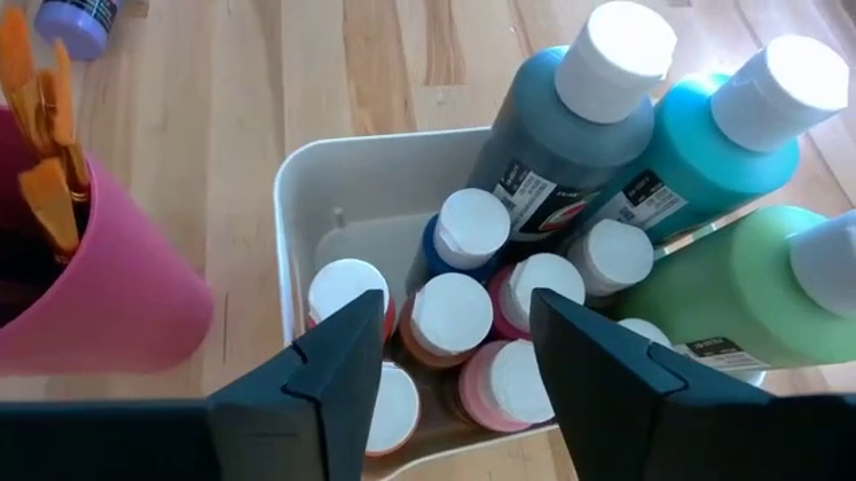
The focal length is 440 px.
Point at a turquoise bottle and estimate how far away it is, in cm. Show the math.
Position in the image: (717, 159)
Endpoints: (676, 84), (737, 206)
Size in pixels = sqrt((737 - 676)**2 + (206 - 84)**2) = 136 px
Actual size ~ 4.7 cm
Depth = focal length * actual size / size in pixels = 440 * 4.7 / 136 = 15.2 cm
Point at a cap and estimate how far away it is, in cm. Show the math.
Position in the image: (783, 92)
Endpoints: (756, 53), (804, 130)
Size in pixels = sqrt((804 - 756)**2 + (130 - 53)**2) = 91 px
Actual size ~ 2.6 cm
Depth = focal length * actual size / size in pixels = 440 * 2.6 / 91 = 12.6 cm
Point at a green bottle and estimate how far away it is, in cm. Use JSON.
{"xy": [746, 295], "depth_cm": 12.8}
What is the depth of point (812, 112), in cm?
12.0
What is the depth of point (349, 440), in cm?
7.5
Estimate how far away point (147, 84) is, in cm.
28.1
